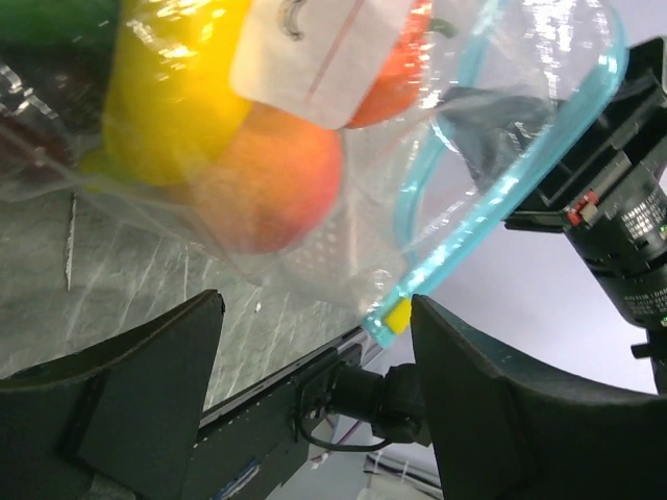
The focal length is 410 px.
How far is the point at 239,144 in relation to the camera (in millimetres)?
125

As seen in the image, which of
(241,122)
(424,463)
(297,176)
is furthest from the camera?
(424,463)

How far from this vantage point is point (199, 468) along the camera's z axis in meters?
0.31

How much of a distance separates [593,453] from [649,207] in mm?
231

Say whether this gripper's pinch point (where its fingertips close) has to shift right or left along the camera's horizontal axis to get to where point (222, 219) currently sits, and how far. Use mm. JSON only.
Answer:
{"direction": "left", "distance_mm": 33}

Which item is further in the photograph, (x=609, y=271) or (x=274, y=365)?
(x=274, y=365)

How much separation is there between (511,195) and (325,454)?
50.1 cm

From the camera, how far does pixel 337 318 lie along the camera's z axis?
1.776 ft

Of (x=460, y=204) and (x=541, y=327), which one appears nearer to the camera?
(x=460, y=204)

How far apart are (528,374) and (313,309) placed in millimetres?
394

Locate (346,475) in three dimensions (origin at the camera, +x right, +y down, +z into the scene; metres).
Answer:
(0.024, 0.378, 0.686)

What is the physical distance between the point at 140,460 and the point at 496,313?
72.9 cm

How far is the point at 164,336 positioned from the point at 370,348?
62.6 cm

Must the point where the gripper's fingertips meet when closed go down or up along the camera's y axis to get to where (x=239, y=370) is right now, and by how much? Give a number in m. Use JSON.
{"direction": "down", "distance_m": 0.082}

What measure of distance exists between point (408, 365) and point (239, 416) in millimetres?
234

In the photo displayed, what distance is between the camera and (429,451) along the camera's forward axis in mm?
757

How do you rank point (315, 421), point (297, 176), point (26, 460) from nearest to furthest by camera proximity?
point (26, 460)
point (297, 176)
point (315, 421)

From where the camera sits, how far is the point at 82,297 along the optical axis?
20.4cm

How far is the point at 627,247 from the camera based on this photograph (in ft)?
0.77

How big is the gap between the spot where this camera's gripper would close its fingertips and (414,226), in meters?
0.05

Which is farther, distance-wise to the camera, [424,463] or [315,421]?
[424,463]

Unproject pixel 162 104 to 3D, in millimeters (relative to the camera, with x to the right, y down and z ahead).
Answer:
(-44, -38, 105)

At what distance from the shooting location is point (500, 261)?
2.368 ft

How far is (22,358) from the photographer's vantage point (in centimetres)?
18.1

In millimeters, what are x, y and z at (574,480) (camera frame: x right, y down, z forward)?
(32, 31, 54)

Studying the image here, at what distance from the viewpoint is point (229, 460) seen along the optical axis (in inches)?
13.51

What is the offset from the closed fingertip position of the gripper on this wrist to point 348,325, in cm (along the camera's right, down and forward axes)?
(3.0, 8.7, 43.8)
